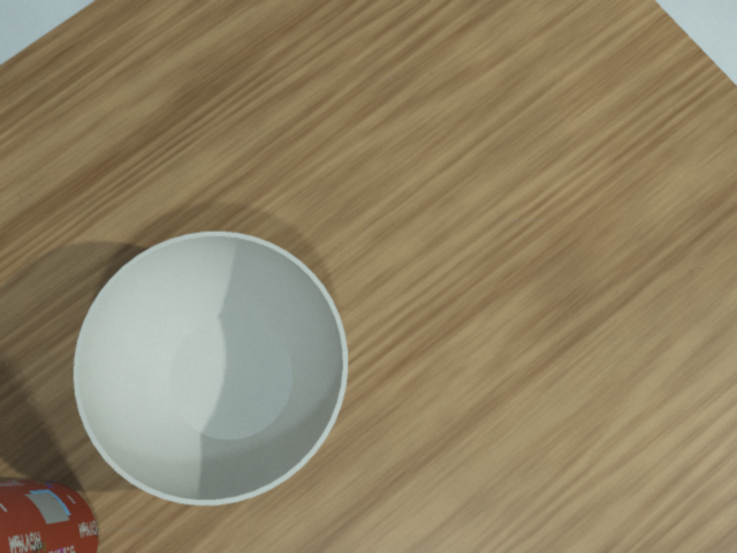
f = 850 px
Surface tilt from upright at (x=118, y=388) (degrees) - 28°
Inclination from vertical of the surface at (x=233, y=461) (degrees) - 38°
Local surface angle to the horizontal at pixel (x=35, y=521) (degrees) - 90°
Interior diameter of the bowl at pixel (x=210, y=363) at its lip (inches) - 4 inches
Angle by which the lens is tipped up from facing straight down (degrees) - 13°
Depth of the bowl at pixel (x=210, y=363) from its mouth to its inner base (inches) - 2 inches
